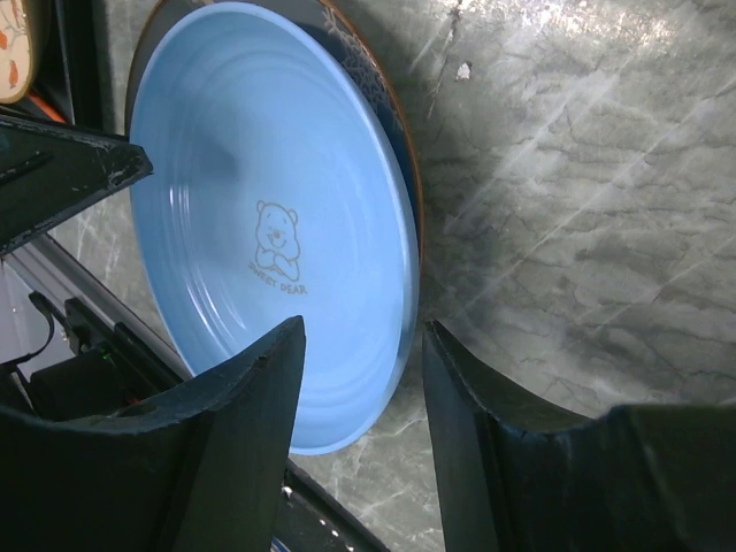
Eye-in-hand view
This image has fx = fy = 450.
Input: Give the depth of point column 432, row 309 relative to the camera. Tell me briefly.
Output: It's about 199 mm away.
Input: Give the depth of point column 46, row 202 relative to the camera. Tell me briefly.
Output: It's about 181 mm away.
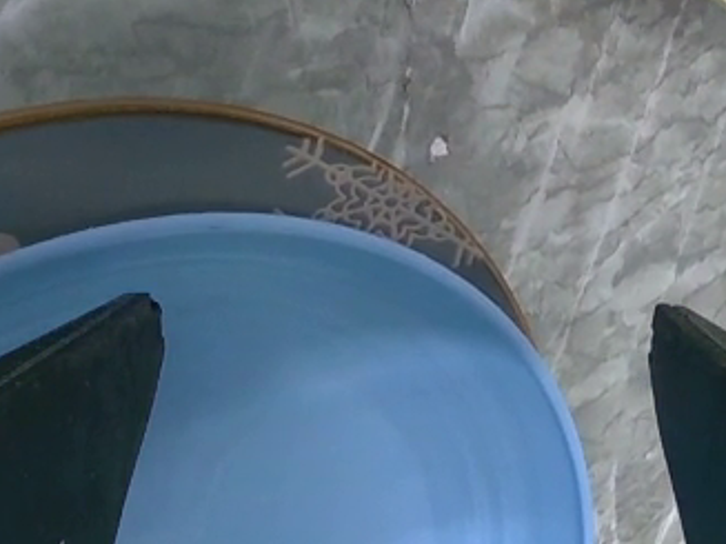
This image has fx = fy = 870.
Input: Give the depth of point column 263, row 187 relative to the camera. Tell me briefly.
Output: It's about 173 mm away.
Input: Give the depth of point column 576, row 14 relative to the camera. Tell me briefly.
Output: It's about 224 mm away.
